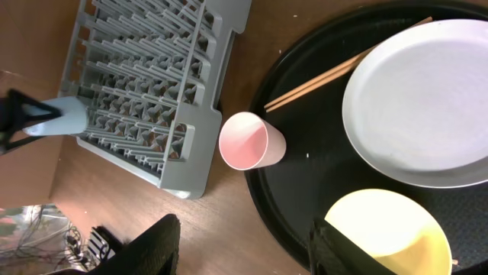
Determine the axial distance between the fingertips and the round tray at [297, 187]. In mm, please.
~233 millimetres
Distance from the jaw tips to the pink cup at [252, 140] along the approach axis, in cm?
~26.3 centimetres
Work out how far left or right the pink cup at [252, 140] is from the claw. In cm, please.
Right by 1.3 centimetres
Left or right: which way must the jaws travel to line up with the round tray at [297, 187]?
Right
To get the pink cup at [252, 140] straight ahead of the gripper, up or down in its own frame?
Down
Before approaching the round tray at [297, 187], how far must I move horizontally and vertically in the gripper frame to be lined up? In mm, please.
Right by 82 millimetres, down by 151 millimetres
